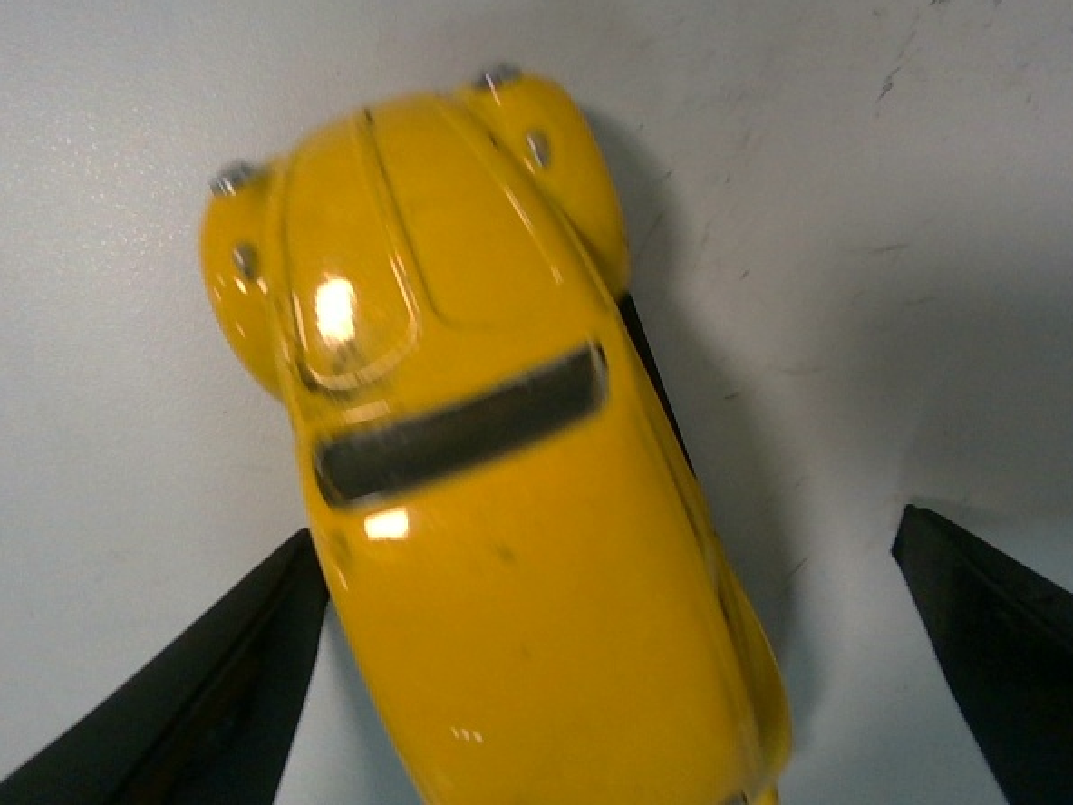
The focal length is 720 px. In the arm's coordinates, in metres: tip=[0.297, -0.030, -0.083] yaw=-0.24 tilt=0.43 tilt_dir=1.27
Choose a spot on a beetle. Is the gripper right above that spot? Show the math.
Beetle: pixel (483, 479)
Going straight down, the gripper lands at: (577, 540)
Offset right in the image ≈ -0.013 m
Offset up in the image ≈ 0.014 m
Image right, in the arm's axes = (cos(yaw), sin(yaw)) = (cos(-0.24), sin(-0.24)) = (0.971, -0.238)
Image up, in the arm's axes = (-sin(yaw), cos(yaw)) = (0.238, 0.971)
Move = offset right × image right + offset up × image up = -0.013 × (0.971, -0.238) + 0.014 × (0.238, 0.971) = (-0.009, 0.017) m
Goal = tip + move = (0.297, -0.030) + (-0.009, 0.017) = (0.288, -0.013) m
Distance to move = √((-0.009)² + 0.017²) = 0.019 m
Lined up (within 0.02 m)? 0.019 < 0.02, so yes
